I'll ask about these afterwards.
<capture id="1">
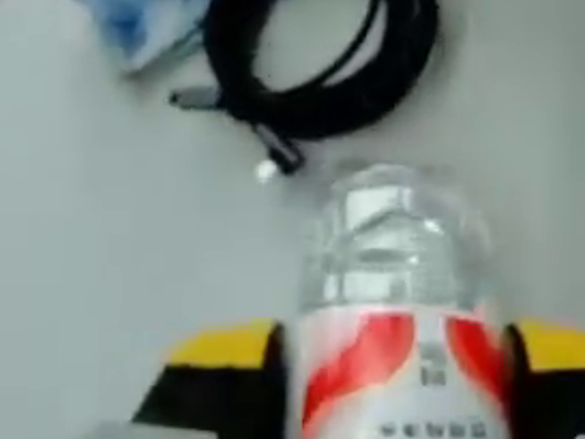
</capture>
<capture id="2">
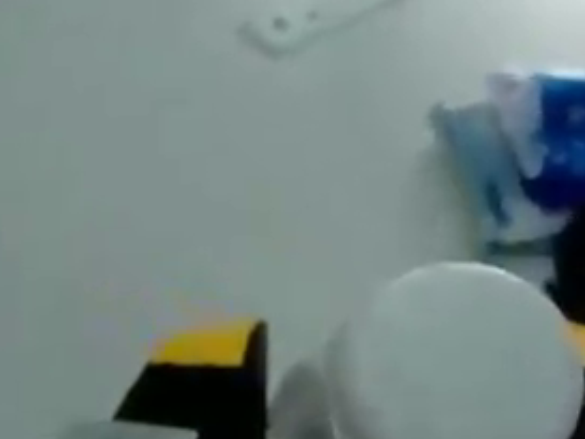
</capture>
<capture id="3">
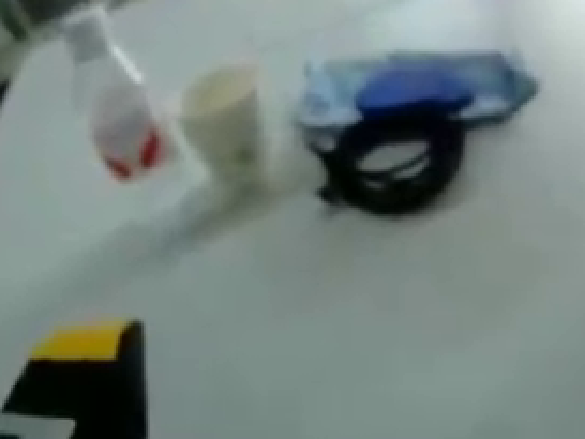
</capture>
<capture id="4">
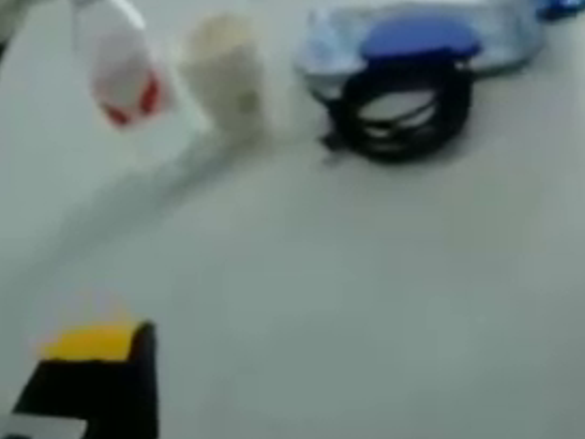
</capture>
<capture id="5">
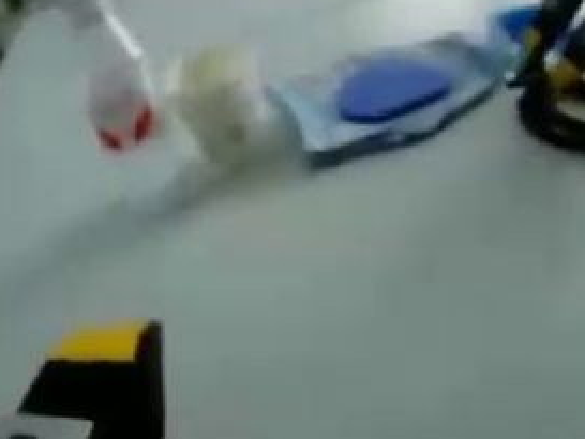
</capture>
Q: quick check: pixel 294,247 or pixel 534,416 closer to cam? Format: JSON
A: {"result": "pixel 534,416"}
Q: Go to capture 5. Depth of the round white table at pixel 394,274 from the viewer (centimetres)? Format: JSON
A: {"result_cm": 27.2}
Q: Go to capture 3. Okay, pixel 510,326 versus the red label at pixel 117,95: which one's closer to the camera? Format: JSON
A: {"result": "pixel 510,326"}
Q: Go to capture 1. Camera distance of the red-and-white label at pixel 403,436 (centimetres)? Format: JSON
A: {"result_cm": 7.8}
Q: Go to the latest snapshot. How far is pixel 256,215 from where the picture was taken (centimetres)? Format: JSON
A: {"result_cm": 33.1}
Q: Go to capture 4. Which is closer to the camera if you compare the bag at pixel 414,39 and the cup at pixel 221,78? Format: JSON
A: {"result": "cup"}
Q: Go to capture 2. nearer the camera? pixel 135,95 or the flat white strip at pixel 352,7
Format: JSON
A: {"result": "pixel 135,95"}
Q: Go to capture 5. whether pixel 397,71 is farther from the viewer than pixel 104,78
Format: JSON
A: {"result": true}
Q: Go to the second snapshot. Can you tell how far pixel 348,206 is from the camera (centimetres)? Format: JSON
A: {"result_cm": 27.3}
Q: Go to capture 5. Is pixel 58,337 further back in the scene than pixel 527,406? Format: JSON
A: {"result": true}
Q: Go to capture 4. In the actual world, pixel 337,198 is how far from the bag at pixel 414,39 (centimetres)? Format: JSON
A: {"result_cm": 17.8}
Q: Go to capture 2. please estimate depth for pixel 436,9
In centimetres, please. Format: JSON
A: {"result_cm": 39.1}
